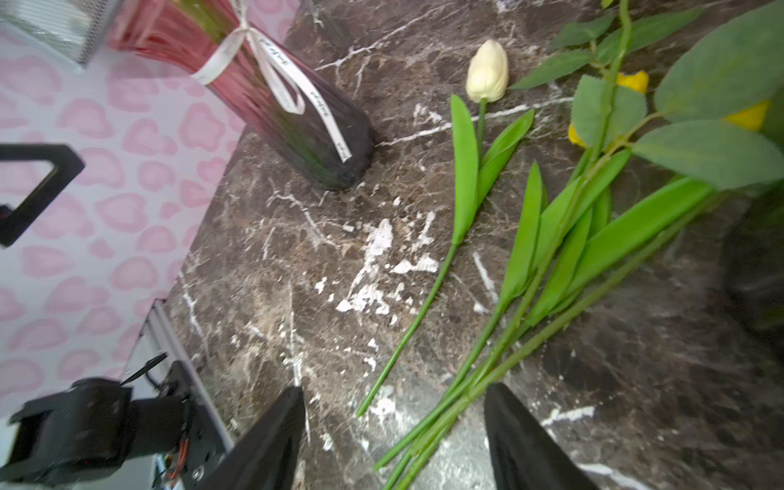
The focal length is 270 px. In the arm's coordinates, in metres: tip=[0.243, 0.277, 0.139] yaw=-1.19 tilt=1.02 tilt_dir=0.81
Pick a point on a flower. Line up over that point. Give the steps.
Flower: at (488, 68)
Going straight down, the gripper lands at: (493, 391)
Error right in the image ≈ 0.041 m
Error up in the image ≈ 0.236 m
Image right, in the arm's axes = (cos(yaw), sin(yaw)) = (cos(-1.19), sin(-1.19)) = (0.372, -0.928)
Image up, in the arm's axes = (-sin(yaw), cos(yaw)) = (0.928, 0.372)
Move = error right × image right + error up × image up = 0.041 × (0.372, -0.928) + 0.236 × (0.928, 0.372) = (0.234, 0.050) m
Target = tip + move = (0.243, 0.277) + (0.234, 0.050) = (0.477, 0.327) m
Length of the move = √(0.234² + 0.050²) = 0.239 m
Lined up before the move (within 0.02 m)? 0.239 ≥ 0.02, so no
